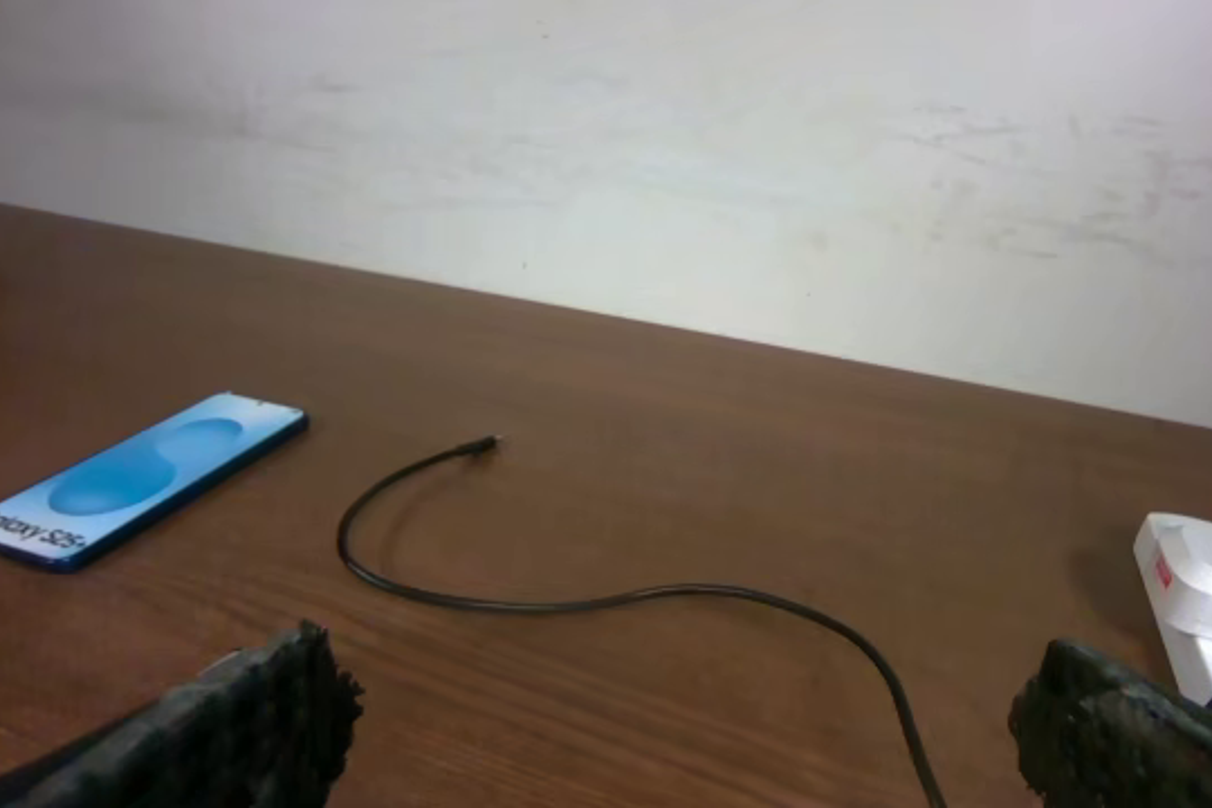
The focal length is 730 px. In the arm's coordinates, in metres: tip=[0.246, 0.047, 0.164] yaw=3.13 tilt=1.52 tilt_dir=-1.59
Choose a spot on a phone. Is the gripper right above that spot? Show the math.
Phone: pixel (66, 519)
Where the gripper would land: below the image
Offset right in the image ≈ -0.305 m
Offset up in the image ≈ 0.224 m
Image right, in the arm's axes = (cos(yaw), sin(yaw)) = (cos(3.13), sin(3.13)) = (-1.000, 0.012)
Image up, in the arm's axes = (-sin(yaw), cos(yaw)) = (-0.012, -1.000)
Move = offset right × image right + offset up × image up = -0.305 × (-1.000, 0.012) + 0.224 × (-0.012, -1.000) = (0.302, -0.228) m
Target = tip + move = (0.246, 0.047) + (0.302, -0.228) = (0.548, -0.181) m
Length of the move = √(0.302² + (-0.228)²) = 0.378 m
Lined up (within 0.02 m)? 0.378 ≥ 0.02, so no
